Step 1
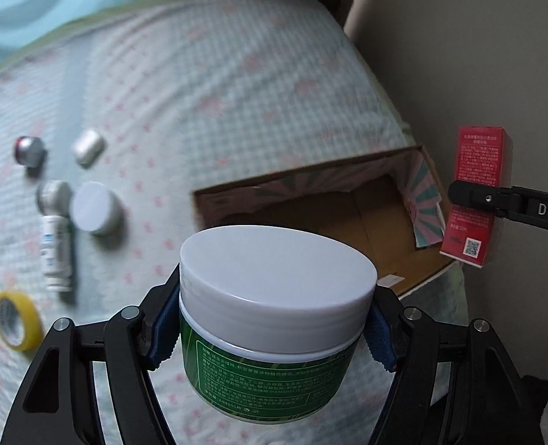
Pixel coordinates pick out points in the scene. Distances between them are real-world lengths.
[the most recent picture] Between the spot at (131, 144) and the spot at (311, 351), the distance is 0.382 m.
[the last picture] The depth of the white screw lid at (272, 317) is 0.066 m.
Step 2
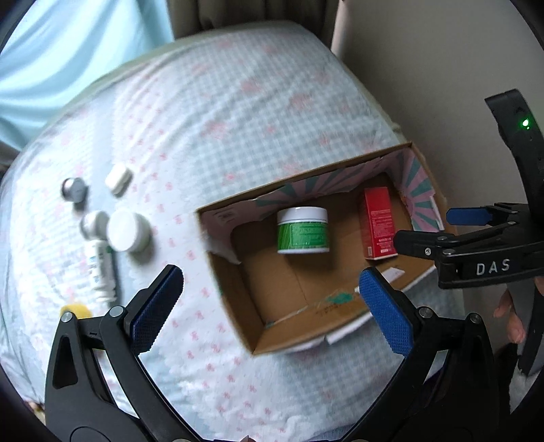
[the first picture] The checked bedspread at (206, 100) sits 0.368 m from the camera.
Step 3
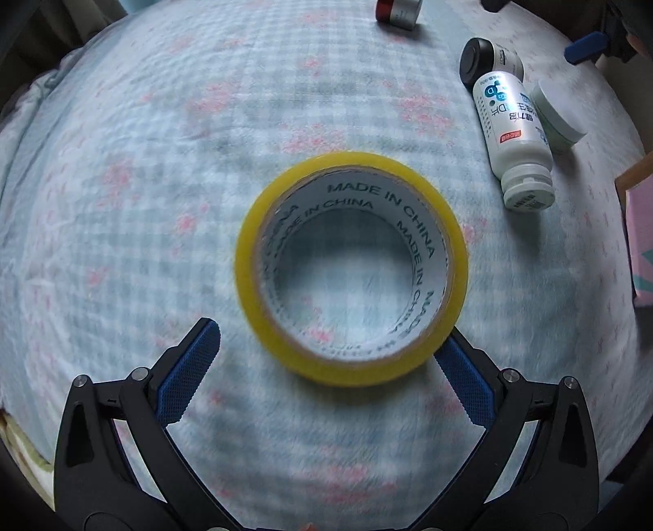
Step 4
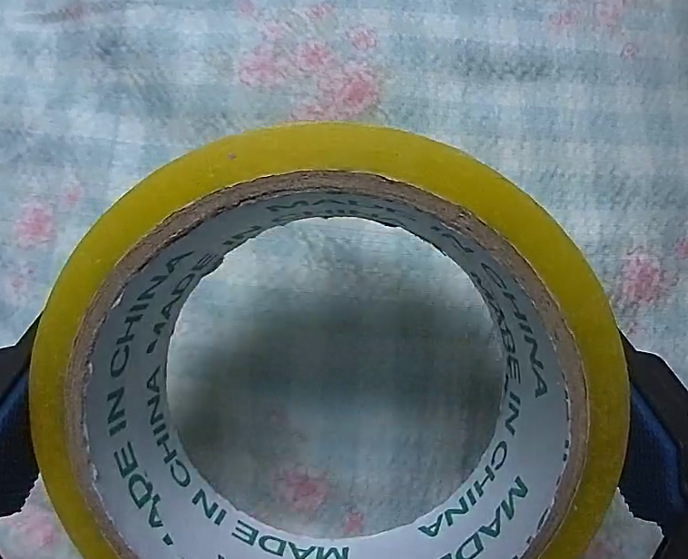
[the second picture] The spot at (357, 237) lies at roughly 0.307 m from the camera.
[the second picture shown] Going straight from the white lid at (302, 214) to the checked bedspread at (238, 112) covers 0.237 m.
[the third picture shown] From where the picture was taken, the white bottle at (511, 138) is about 0.114 m away.
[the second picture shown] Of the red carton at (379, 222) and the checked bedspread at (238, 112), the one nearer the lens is the red carton.
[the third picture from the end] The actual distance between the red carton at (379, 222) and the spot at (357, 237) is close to 0.048 m.
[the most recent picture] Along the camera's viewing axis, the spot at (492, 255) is 0.085 m out.
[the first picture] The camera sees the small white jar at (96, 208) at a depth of 0.276 m.
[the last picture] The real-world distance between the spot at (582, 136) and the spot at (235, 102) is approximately 0.095 m.
